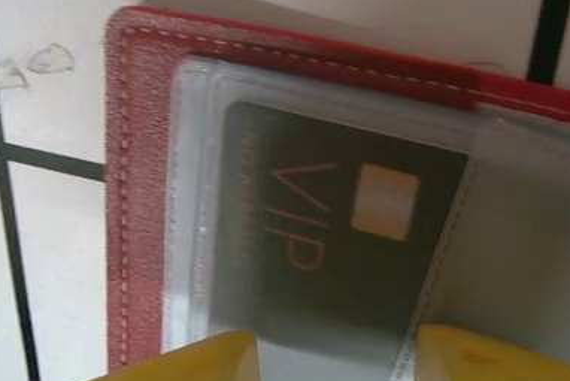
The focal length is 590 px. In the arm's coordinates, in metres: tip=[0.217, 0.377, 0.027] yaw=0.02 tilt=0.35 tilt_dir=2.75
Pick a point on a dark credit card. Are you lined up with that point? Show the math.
Dark credit card: at (326, 212)
Going straight down, the gripper lands at: (352, 331)
Offset right in the image ~ -0.004 m
Offset up in the image ~ 0.022 m
Image right, in the arm's axes = (cos(yaw), sin(yaw)) = (cos(0.02), sin(0.02)) = (1.000, 0.020)
Image up, in the arm's axes = (-sin(yaw), cos(yaw)) = (-0.020, 1.000)
Move = offset right * image right + offset up * image up = -0.004 * (1.000, 0.020) + 0.022 * (-0.020, 1.000) = (-0.004, 0.022) m
New position = tip + move = (0.217, 0.377) + (-0.004, 0.022) = (0.213, 0.399) m
Distance to move = sqrt((-0.004)**2 + 0.022**2) = 0.022 m
Lined up (within 0.02 m)? 0.022 >= 0.02, so no
